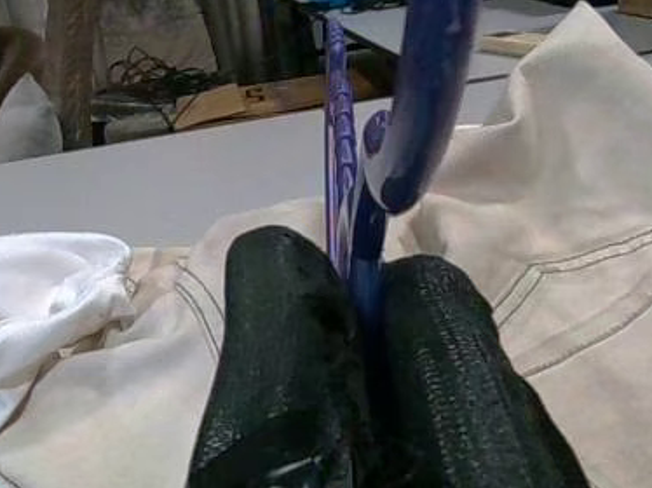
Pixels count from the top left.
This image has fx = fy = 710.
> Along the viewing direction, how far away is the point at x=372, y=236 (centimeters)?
Approx. 8.6 cm.
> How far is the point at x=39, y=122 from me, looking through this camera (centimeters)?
Approx. 127.4 cm.
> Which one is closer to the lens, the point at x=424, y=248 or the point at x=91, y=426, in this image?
The point at x=91, y=426.
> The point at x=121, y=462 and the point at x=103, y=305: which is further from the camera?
The point at x=103, y=305.
